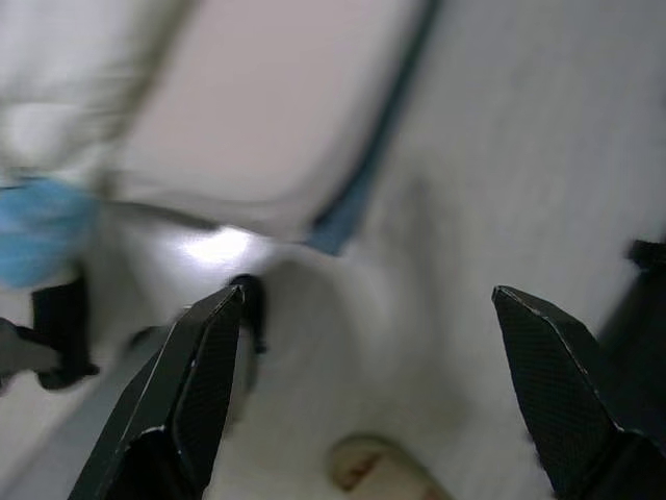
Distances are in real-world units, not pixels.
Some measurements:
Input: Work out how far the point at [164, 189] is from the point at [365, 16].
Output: 167 millimeters
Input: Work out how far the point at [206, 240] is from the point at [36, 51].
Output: 426 millimeters
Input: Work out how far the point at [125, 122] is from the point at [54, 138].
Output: 38 millimeters
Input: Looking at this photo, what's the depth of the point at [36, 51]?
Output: 207 millimeters
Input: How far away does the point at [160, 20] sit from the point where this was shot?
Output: 240 millimeters
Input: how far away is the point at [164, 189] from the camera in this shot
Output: 265 millimeters
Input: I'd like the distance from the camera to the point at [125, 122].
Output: 250 millimeters
